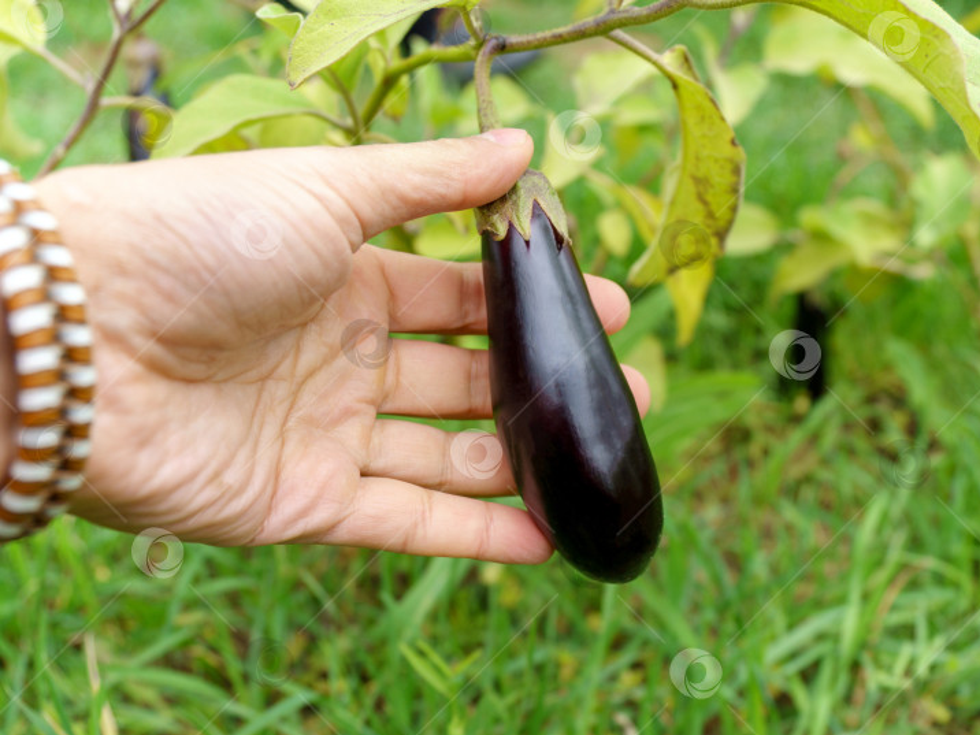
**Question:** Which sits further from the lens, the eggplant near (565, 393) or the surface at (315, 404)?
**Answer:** the surface at (315, 404)

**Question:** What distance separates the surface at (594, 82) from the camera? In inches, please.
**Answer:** roughly 20.9 inches

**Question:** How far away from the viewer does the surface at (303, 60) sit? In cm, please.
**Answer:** roughly 34.3 centimeters

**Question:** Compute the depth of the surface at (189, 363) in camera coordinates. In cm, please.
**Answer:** roughly 41.1 centimeters

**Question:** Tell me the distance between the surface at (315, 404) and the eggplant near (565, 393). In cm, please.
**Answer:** roughly 10.9 centimeters

